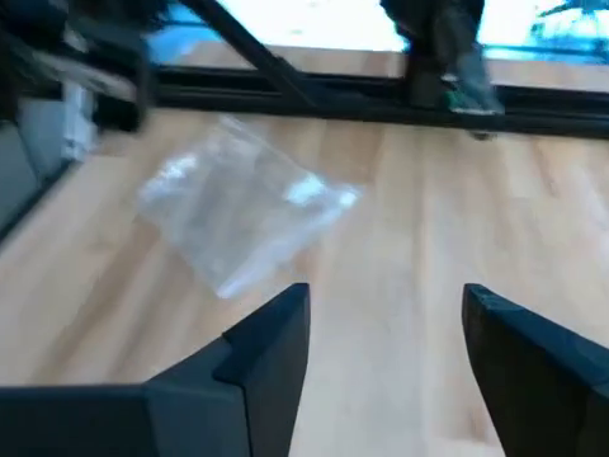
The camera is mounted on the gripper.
1. How far is point (418, 159) from me, looking through this camera? (in cm) Round it. Answer in JSON.
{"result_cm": 42}
2. Based on this photo, what's the distance between point (131, 272) and point (32, 250)? (in cm) Round it. Answer in JSON.
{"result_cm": 9}
3. Check which of point (296, 296) and point (32, 250) is farther from the camera. Answer in JSON.
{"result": "point (32, 250)"}
4. Give me the depth of point (131, 272). (in cm) Round it. Answer in JSON.
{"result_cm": 35}
5. Which one is more distant from the lens: point (80, 311) or point (5, 38)? Answer in JSON.
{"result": "point (80, 311)"}
6. Can you tell how far point (543, 370) is from the camera? (in cm) Round it. Answer in JSON.
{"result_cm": 6}
7. If I drew a straight line from point (418, 159) to point (5, 38), how long would it be? (in cm) Round it. Answer in JSON.
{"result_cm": 33}
